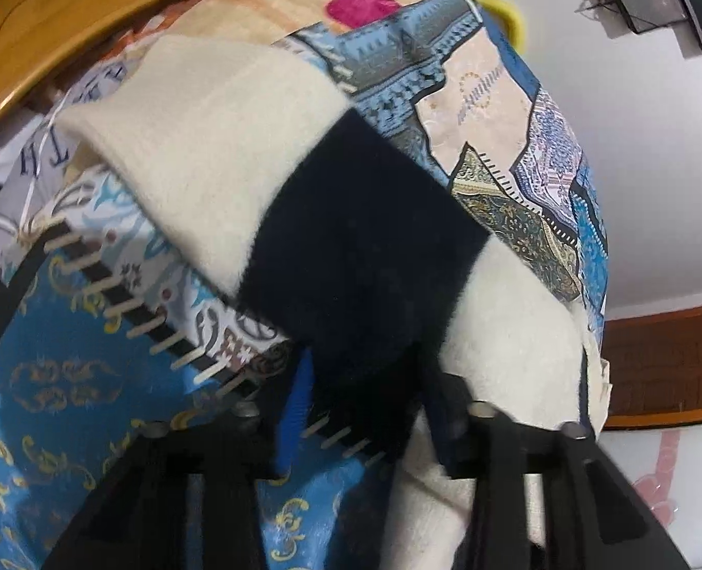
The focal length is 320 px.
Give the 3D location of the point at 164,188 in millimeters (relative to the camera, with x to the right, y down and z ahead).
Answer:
(-61, -30, 86)

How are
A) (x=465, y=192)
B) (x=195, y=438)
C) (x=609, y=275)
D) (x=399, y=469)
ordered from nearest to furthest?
(x=195, y=438) < (x=399, y=469) < (x=465, y=192) < (x=609, y=275)

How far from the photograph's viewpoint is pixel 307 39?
0.130 metres

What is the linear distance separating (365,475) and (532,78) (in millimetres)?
640

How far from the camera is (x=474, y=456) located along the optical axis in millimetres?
68

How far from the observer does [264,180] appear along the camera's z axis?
11.0 cm

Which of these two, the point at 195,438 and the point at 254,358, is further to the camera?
the point at 254,358

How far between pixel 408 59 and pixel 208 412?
30.3 cm

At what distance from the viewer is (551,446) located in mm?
67

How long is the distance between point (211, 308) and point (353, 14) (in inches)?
10.53

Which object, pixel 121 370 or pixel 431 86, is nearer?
pixel 121 370

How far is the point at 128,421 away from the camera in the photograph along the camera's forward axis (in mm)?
81

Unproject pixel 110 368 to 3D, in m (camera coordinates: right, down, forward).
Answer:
(-0.079, 0.028, 0.078)

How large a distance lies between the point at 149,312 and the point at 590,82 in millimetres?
1490

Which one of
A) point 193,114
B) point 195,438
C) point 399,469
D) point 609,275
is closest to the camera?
point 195,438

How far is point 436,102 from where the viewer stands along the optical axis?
0.267 meters

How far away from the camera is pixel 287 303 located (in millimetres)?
119

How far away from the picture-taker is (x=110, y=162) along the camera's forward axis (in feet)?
0.248

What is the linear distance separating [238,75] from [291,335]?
10.9 centimetres

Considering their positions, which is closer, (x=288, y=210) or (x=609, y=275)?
(x=288, y=210)

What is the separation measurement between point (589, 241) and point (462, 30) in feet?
1.520

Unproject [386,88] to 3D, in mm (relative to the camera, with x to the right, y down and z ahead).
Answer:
(28, -163, 225)

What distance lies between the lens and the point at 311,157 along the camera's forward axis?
0.119m
